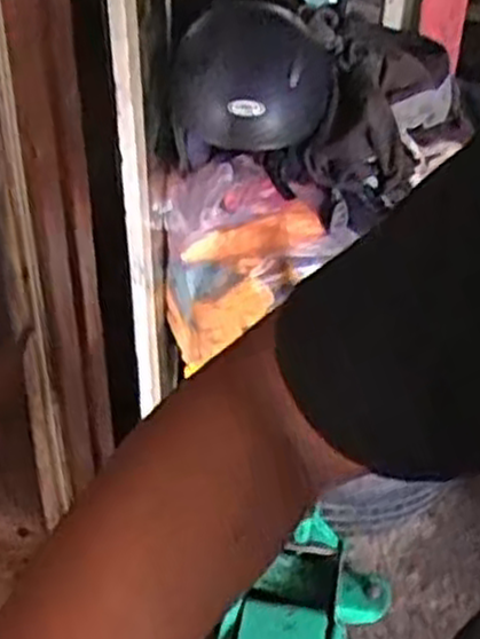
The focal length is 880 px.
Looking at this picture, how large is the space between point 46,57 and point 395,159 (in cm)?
79.7

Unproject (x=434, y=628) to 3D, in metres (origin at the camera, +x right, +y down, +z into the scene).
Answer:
(0.341, 0.541, 1.522)

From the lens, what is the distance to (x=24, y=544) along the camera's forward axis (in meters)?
0.590

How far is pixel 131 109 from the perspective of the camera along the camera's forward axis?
1073mm

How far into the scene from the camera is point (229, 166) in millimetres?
1336

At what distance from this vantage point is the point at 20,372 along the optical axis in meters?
0.511

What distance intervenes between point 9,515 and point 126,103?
621 mm

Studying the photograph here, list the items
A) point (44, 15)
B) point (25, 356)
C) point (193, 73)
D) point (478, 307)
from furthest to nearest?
point (193, 73)
point (44, 15)
point (25, 356)
point (478, 307)

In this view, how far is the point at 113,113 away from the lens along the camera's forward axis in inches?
41.96

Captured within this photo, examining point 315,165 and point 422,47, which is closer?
point 315,165

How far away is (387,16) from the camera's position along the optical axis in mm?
1621

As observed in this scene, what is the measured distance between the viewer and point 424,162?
1.417 meters

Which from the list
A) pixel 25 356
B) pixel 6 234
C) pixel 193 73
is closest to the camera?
pixel 6 234

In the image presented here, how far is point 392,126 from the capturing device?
1342mm

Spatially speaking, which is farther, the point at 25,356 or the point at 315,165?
the point at 315,165

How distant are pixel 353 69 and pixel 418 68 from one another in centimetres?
12.1

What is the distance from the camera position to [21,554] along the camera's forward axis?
1.963 feet

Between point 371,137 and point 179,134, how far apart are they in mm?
291

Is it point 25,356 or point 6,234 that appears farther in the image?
point 25,356

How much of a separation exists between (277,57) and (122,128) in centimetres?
26.1

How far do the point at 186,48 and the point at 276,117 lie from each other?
0.222 meters

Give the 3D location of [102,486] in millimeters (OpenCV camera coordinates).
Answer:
(-55, 67, 357)

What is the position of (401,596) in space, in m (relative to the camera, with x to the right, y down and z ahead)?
(0.281, 0.481, 1.513)
